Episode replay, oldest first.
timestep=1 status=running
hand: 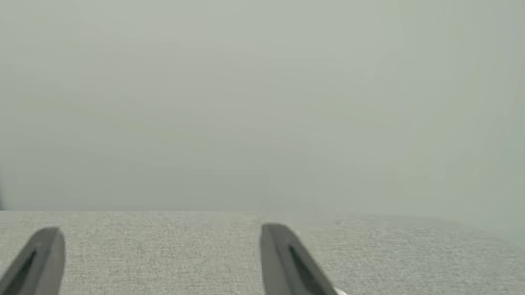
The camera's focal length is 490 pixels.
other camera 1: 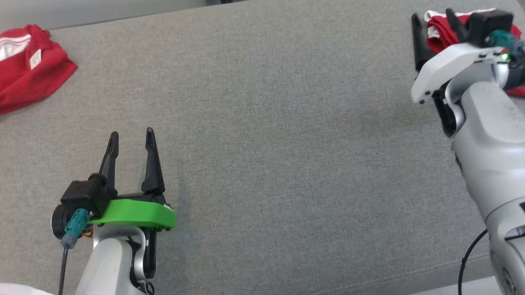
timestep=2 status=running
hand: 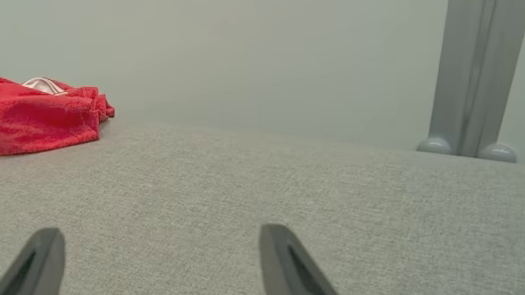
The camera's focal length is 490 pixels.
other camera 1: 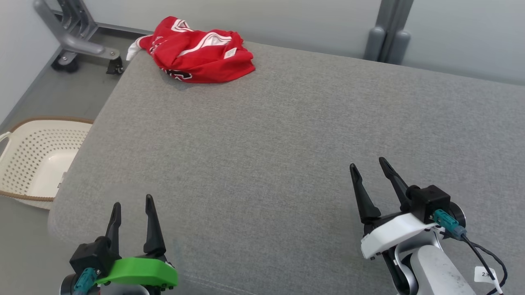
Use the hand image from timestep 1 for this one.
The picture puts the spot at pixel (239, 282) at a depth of 291 mm.
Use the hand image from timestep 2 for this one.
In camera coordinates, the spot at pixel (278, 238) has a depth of 103 mm.
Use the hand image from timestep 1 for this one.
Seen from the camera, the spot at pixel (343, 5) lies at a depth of 554 mm.
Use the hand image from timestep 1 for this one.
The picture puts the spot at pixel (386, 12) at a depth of 571 mm.
